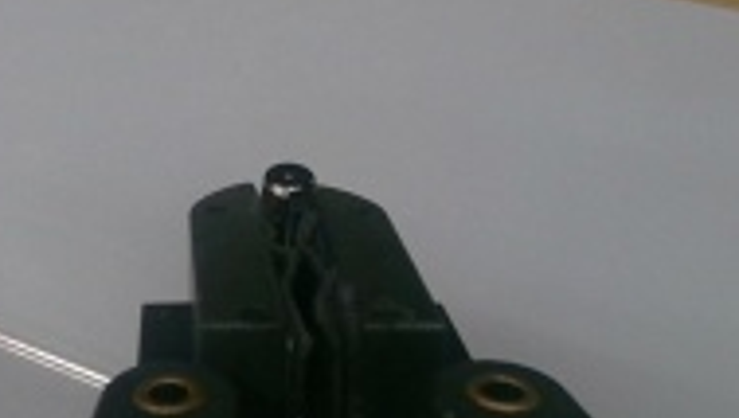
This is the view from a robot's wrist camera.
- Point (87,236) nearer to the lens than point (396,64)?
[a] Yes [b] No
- [a]
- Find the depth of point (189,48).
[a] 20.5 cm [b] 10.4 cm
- [a]
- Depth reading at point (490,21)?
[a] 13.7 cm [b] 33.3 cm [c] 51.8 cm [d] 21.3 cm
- [d]
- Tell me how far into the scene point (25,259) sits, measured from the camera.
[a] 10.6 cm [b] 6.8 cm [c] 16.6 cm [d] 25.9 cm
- [c]
